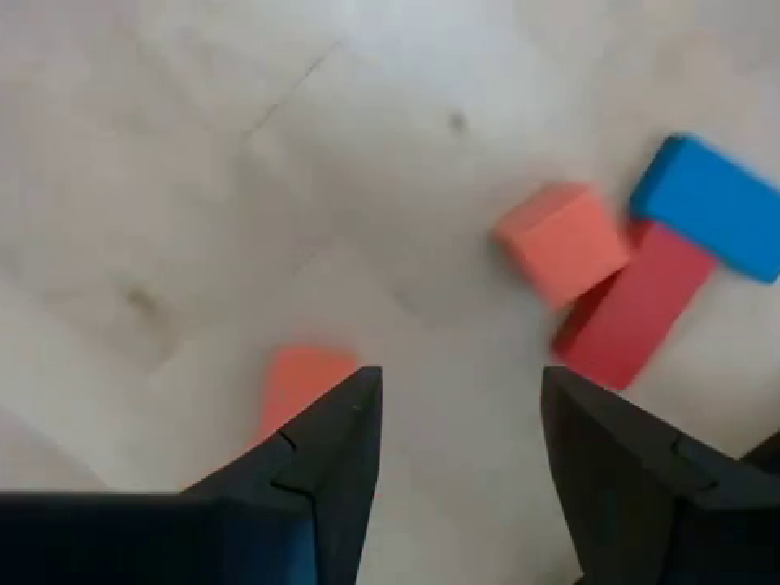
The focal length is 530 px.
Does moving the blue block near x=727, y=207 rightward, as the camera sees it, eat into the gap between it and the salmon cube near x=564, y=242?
no

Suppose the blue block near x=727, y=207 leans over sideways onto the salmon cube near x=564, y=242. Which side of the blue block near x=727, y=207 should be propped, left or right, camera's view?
left

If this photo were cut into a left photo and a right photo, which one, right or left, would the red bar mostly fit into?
right

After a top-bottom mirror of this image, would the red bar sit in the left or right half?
right

